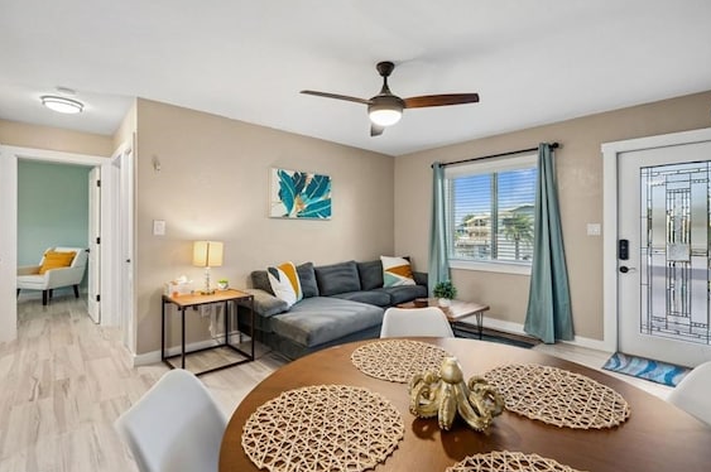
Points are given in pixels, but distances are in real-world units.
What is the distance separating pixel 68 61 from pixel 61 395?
2.42 meters

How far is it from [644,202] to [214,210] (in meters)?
4.23

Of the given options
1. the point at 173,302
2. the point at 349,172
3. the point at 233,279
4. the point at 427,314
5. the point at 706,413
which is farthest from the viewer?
the point at 349,172

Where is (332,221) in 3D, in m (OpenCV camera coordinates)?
(-0.30, -0.20, 4.79)

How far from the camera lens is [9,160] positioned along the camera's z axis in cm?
385

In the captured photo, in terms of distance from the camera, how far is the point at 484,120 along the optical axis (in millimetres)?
3801

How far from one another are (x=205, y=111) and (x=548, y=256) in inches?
154

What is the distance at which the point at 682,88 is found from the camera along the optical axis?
2924 mm

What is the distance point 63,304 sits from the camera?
226 inches

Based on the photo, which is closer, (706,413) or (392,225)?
(706,413)

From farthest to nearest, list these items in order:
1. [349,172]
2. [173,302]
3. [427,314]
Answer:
1. [349,172]
2. [173,302]
3. [427,314]

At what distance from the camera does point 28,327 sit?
4.44 meters

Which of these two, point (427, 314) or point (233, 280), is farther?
point (233, 280)

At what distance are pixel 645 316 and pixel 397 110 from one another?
10.2 feet

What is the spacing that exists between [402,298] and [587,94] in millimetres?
2908

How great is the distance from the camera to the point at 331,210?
475 cm

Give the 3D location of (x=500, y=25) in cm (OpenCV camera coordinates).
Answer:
(85, -123, 203)

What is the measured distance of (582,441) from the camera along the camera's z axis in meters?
0.94

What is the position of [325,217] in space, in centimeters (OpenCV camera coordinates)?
(-40, -25, 466)

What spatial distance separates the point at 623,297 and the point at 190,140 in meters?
4.55

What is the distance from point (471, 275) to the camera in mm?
4681

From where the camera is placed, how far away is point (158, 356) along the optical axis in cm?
338
